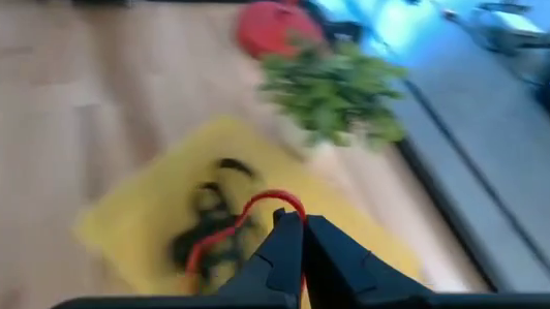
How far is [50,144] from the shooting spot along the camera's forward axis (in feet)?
1.209

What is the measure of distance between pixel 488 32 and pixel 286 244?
3473 millimetres

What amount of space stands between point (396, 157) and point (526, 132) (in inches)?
91.12

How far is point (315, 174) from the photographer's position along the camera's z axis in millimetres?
438

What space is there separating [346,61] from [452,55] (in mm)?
2675

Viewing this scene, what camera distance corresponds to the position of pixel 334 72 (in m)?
0.370

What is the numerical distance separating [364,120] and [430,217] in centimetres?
17.9

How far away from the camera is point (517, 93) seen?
2.530 m

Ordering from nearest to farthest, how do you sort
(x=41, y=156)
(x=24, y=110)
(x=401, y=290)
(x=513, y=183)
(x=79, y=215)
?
(x=401, y=290), (x=79, y=215), (x=41, y=156), (x=24, y=110), (x=513, y=183)

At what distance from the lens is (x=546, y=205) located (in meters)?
1.863

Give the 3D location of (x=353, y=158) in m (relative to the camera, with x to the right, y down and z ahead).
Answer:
(0.109, 0.006, 0.473)

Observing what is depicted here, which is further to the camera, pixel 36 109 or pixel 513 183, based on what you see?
pixel 513 183

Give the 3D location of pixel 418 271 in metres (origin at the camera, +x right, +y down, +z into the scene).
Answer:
(0.168, 0.137, 0.391)

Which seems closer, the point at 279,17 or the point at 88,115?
the point at 88,115

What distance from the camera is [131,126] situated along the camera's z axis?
410 millimetres

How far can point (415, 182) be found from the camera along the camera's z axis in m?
0.477

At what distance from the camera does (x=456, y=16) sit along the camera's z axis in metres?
2.982

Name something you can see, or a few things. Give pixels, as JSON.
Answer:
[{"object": "rubber band", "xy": [276, 194]}]
